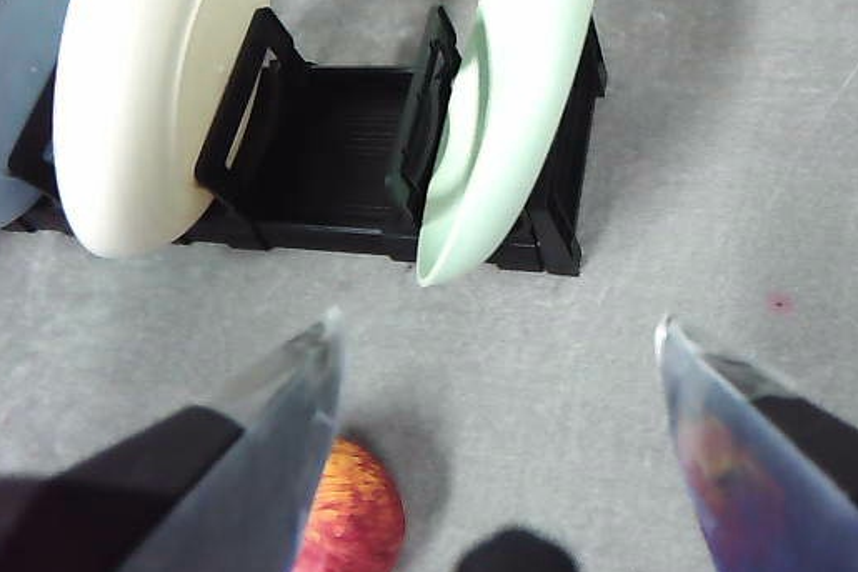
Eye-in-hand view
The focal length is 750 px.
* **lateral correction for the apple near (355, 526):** Left.
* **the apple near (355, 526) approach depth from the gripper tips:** 11 centimetres.
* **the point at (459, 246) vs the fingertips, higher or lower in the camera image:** Higher.
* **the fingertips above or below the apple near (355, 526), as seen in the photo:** Above.
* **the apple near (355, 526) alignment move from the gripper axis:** 6 centimetres left and 15 centimetres down.
